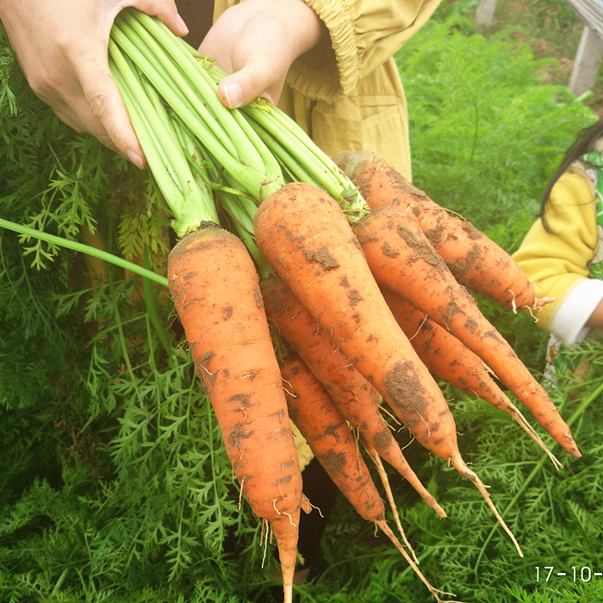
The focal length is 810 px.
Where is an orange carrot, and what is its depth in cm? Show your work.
Pixel: (355, 312)
Opposite edges: (275, 193), (520, 552)
Size in the image = √((520 − 275)² + (552 − 193)²) = 435 px
Real size ≈ 19.0 cm
Distance from the camera = focal length × real size ÷ size in the image = 810 × 19.0 ÷ 435 = 35.4 cm
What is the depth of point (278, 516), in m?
0.345
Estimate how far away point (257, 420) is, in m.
0.345
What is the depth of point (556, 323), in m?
0.510
